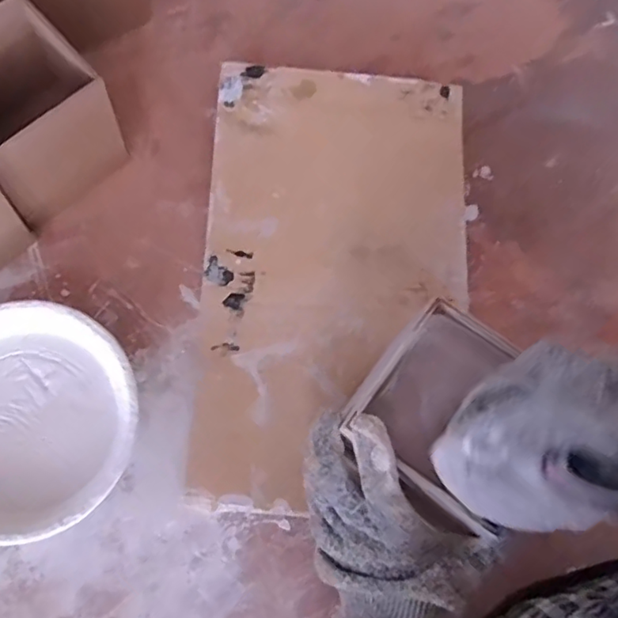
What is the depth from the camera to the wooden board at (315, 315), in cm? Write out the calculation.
Edge pixels: (335, 70), (298, 514)
Real size parallel to the image plane ≈ 38.5 cm
Size in the image = √((335 − 298)² + (514 − 70)²) = 446 px
Focal length ≈ 560 px
Depth = focal length × real size ÷ size in the image = 560 × 38.5 ÷ 446 = 48.3 cm
